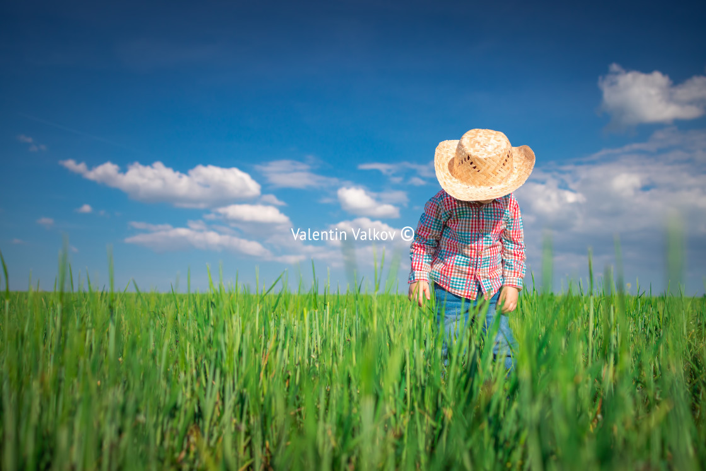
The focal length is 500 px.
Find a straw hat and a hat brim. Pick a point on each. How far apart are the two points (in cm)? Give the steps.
Straw hat: at (482, 165), depth ≈ 152.8 cm
Hat brim: at (481, 190), depth ≈ 152.6 cm
Difference across the image ≈ 7.6 cm
Depth difference = 152.8 - 152.6 = 0.2 cm
Total distance = √(difference across the image² + depth difference²) = √(7.6² + 0.2²) = 7.6 cm
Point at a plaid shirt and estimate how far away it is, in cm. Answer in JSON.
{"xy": [469, 245], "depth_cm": 164.3}
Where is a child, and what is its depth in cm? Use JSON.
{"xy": [474, 235], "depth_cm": 163.9}
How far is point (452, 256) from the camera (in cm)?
166.7
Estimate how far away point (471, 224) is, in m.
1.634
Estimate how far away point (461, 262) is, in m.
1.647
